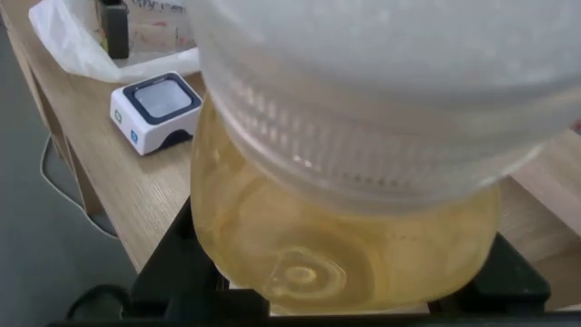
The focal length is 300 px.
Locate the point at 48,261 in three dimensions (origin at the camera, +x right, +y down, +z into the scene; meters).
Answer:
(-0.765, 0.317, 0.927)

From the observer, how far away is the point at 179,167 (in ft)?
1.537

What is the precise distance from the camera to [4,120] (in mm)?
1183

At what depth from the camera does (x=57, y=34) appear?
0.467 meters

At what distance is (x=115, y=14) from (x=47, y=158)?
957mm

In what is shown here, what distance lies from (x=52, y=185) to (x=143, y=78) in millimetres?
911

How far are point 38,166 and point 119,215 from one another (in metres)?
1.033

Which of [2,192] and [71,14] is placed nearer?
[71,14]

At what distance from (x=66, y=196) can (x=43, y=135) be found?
331mm

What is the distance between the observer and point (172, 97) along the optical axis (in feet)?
1.537

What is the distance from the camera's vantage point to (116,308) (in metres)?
0.915

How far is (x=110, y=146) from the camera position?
44.6 cm

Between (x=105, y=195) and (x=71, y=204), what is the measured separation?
87.1cm

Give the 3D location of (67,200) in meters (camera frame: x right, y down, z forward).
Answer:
(-0.811, 0.142, 1.069)

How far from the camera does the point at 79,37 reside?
44.4 cm

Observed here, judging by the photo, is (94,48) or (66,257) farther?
(66,257)

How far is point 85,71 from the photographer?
0.468 m

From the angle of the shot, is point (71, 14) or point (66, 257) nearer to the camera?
point (71, 14)

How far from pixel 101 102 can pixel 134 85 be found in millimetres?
90

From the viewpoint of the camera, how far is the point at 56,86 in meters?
0.481

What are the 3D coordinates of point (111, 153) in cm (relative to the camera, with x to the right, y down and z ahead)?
(-26.7, -1.3, 43.9)
